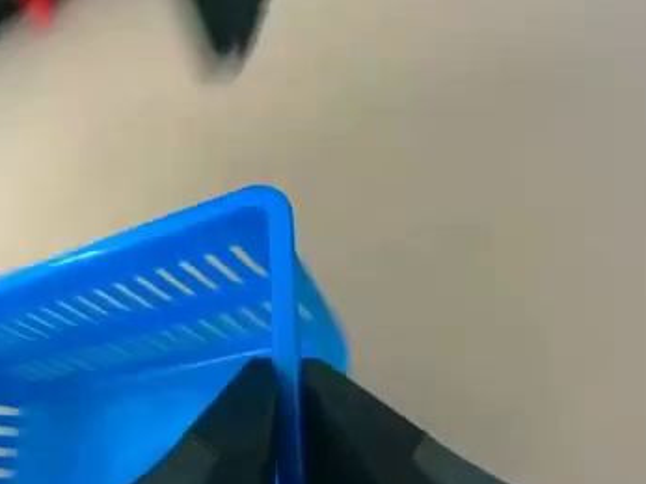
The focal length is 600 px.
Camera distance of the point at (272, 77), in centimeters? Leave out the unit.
28.3
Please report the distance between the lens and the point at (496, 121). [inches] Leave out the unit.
9.6
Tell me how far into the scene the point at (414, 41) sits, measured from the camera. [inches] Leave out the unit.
10.9
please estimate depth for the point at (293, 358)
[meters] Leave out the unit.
0.099
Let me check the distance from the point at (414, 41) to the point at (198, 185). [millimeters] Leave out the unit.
113
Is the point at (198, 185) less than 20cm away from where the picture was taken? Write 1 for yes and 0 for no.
0
